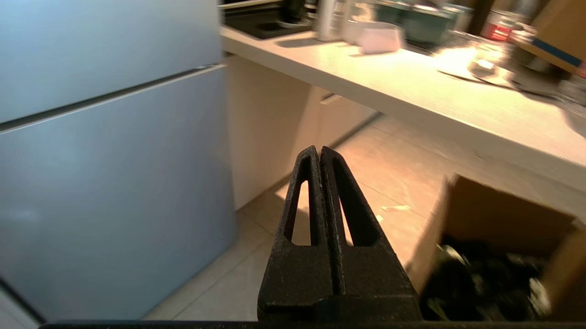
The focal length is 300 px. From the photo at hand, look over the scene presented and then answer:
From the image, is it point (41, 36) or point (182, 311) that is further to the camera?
point (182, 311)

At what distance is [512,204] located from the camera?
1.020 m

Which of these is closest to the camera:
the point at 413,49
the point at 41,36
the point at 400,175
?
the point at 41,36

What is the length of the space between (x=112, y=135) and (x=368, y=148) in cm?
139.9

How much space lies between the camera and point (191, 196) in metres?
0.901

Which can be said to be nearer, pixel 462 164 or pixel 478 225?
pixel 478 225

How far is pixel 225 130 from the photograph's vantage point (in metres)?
0.884

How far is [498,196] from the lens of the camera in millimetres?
1024

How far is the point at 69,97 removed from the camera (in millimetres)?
549

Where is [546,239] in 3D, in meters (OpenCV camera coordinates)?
(0.896, 0.266, 1.033)

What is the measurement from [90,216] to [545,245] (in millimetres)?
1423

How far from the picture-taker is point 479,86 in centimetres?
62.7

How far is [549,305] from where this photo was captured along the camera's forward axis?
102.4 cm

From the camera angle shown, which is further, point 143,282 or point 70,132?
point 143,282

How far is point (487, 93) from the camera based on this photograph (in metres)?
0.601

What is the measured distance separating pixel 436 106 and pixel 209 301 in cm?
96.5

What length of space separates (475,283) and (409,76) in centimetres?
80.0

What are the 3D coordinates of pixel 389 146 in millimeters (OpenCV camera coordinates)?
(581, -107, 1781)

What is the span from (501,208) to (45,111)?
51.94 inches

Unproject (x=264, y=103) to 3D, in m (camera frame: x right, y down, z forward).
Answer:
(-0.101, -0.219, 1.063)

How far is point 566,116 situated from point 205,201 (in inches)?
36.03

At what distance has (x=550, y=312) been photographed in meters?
1.010

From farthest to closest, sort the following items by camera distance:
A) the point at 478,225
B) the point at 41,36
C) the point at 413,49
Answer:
the point at 478,225 → the point at 413,49 → the point at 41,36
